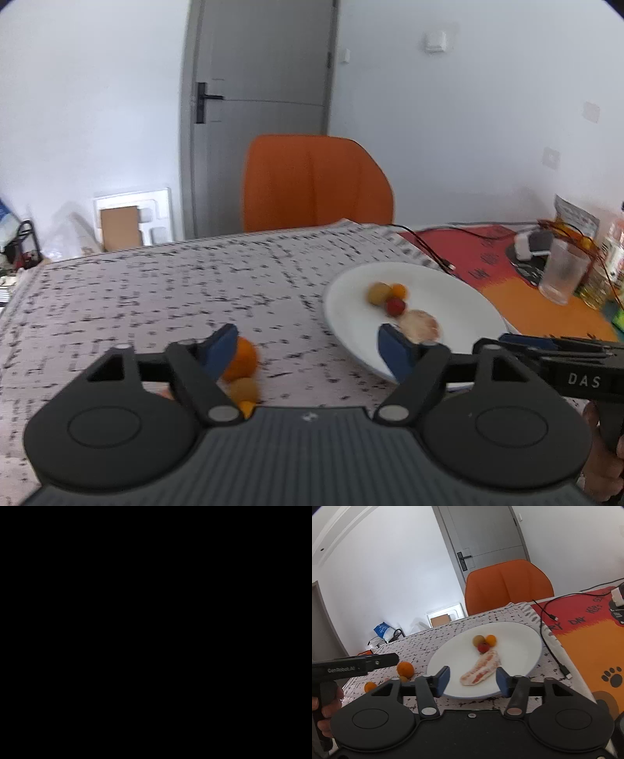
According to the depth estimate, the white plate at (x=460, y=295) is 33.2 centimeters from the camera.
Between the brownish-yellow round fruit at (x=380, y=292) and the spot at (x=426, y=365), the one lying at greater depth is the brownish-yellow round fruit at (x=380, y=292).
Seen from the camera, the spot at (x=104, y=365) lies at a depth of 7.3 centimeters.
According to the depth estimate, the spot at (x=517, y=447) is 3.9 centimeters from the camera.
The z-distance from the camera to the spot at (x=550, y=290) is 40.0 centimeters.
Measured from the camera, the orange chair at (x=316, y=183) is 82.1 centimeters away.
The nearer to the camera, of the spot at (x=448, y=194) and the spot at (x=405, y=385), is the spot at (x=405, y=385).
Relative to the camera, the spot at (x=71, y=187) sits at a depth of 119.6 centimeters.
